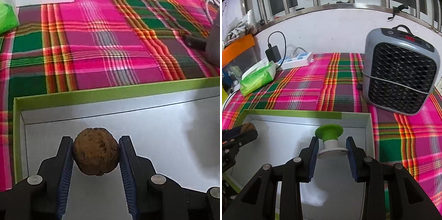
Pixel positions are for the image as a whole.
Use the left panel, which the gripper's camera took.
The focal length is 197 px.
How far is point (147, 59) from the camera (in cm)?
22.2
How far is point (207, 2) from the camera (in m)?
0.436
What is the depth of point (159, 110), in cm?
17.7
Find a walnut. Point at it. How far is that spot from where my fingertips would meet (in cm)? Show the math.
Where the fingertips would meet: pixel (95, 143), depth ≈ 13.1 cm
Walnut: pixel (95, 155), depth ≈ 10.4 cm
Ahead = object depth - fingertip depth = 10.4 - 13.1 = -2.7 cm
Right of the fingertips ≈ 0.0 cm
Down from the fingertips ≈ 0.0 cm
Straight-line distance = √(ahead² + right² + down²) = √((-2.7)² + 0.0² + 0.0²) = 2.7 cm
